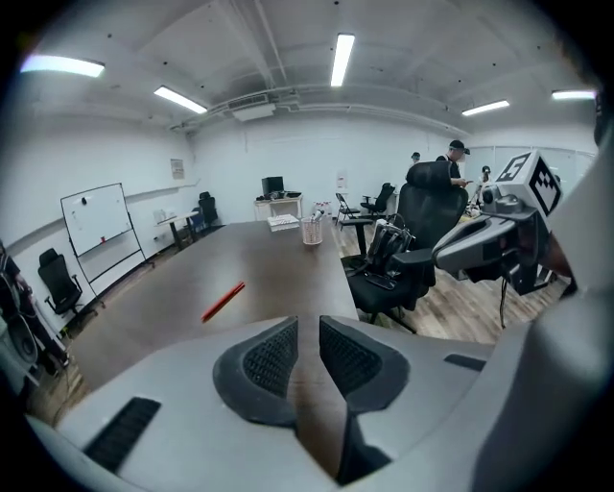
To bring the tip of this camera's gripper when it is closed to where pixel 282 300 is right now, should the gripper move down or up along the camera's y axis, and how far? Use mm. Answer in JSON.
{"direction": "down", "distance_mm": 75}

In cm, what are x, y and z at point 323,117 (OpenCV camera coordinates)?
(41.3, -330.2, 303.2)

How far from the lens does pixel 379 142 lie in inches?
125.87

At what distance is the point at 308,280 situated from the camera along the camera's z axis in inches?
15.31

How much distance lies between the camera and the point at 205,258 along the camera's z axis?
1.820 ft

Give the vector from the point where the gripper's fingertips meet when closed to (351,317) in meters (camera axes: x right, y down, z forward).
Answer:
(0.078, 0.090, 0.153)

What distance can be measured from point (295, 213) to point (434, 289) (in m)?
3.572

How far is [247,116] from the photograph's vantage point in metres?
2.716

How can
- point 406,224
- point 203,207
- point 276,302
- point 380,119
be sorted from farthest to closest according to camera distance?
point 203,207, point 380,119, point 406,224, point 276,302

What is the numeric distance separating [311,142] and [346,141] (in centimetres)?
92.8

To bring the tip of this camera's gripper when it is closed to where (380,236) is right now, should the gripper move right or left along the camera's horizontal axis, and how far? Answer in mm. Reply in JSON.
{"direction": "right", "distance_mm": 440}

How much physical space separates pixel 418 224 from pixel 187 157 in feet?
17.646

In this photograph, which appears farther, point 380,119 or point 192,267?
point 380,119

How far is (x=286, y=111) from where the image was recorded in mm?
2984

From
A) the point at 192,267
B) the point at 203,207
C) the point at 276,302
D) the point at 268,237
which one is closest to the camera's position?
the point at 276,302

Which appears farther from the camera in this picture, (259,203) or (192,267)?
(259,203)

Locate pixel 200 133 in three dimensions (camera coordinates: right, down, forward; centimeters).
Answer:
(-321.2, -334.3, 307.1)

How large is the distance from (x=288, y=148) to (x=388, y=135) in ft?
9.026

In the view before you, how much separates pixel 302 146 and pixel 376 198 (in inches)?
96.40

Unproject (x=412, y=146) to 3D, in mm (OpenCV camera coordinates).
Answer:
(2975, -2818, 3135)

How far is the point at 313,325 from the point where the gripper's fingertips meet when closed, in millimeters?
176

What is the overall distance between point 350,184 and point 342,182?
24.9cm

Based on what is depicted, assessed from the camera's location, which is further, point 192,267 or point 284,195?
point 284,195

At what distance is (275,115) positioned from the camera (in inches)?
119.09

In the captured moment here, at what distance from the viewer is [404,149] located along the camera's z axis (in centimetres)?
319.3

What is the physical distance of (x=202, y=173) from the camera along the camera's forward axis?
3557 mm

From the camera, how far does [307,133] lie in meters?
3.205
